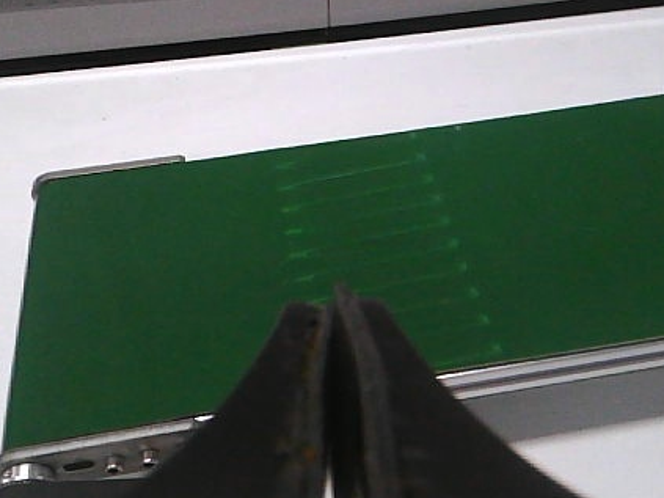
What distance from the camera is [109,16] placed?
0.553 m

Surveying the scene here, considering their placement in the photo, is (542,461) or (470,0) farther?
(470,0)

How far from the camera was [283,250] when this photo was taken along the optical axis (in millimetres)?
372

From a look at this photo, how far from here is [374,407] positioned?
87 mm

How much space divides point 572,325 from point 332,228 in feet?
0.391

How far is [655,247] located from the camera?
36.7 cm

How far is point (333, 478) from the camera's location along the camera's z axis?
0.097 meters

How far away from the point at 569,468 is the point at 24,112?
16.68 inches

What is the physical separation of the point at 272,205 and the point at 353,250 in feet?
0.166

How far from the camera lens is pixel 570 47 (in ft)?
1.908

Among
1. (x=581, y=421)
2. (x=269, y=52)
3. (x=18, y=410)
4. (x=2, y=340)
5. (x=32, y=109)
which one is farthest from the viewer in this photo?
(x=269, y=52)

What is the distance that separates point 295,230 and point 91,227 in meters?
0.102

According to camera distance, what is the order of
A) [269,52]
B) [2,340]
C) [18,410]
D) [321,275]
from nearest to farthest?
[18,410] → [321,275] → [2,340] → [269,52]

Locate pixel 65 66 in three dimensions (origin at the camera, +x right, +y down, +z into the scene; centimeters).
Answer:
(-20.4, -13.9, 58.0)

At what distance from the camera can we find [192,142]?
52.3cm

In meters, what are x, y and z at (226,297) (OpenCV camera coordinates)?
(-0.048, 0.022, 0.355)

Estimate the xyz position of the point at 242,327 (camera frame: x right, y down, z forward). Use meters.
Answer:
(-0.040, 0.034, 0.345)

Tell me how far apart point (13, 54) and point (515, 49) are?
1.251ft

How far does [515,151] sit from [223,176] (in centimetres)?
15.6

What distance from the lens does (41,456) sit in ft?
1.015

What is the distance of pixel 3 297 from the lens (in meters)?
0.444

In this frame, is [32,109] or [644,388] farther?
[32,109]

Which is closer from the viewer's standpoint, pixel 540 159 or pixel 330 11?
pixel 540 159
